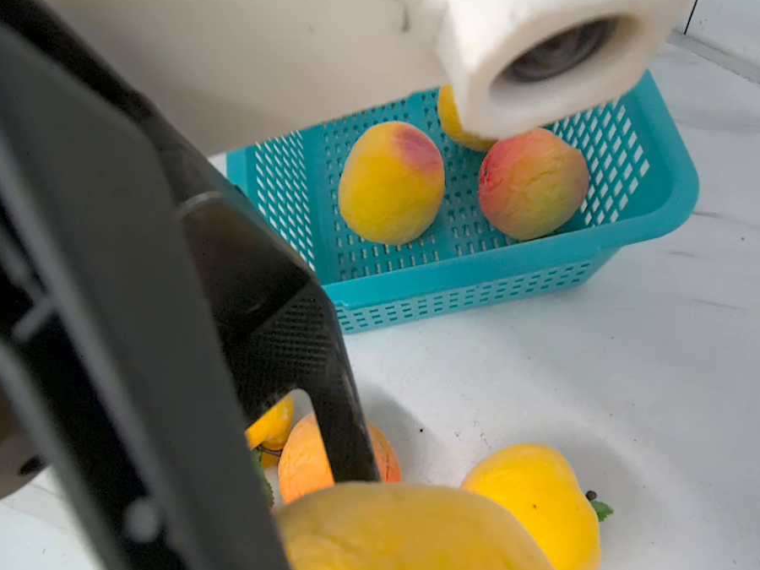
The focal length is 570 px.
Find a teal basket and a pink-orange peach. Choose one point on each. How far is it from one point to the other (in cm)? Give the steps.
Teal basket: at (459, 266), depth ≈ 30.6 cm
Pink-orange peach: at (533, 171), depth ≈ 36.6 cm
Offset across the image ≈ 8.5 cm
Depth offset = 36.6 - 30.6 = 6.0 cm
Straight-line distance = √(offset across the image² + depth offset²) = √(8.5² + 6.0²) = 10.4 cm
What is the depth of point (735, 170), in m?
0.43
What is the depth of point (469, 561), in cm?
7.6
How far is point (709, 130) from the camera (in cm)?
44.3
